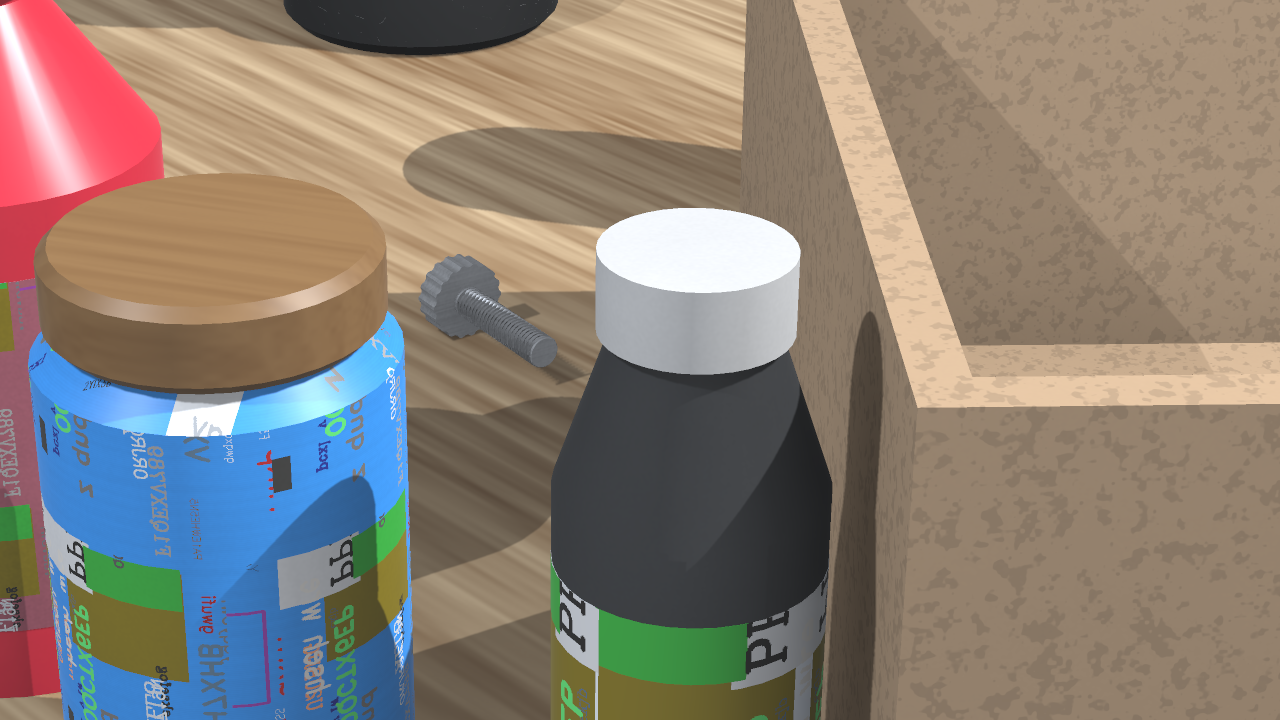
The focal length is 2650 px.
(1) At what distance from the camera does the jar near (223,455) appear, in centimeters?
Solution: 41.0cm from the camera.
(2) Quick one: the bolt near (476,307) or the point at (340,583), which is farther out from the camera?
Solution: The bolt near (476,307) lies farther out.
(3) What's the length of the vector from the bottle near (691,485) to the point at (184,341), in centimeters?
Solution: That's roughly 8.1cm.
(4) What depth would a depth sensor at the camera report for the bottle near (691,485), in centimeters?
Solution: That's 38.6cm.
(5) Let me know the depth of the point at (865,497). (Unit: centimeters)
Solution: Roughly 41.7cm from the viewpoint.
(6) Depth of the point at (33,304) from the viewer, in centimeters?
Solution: The depth is 47.4cm.
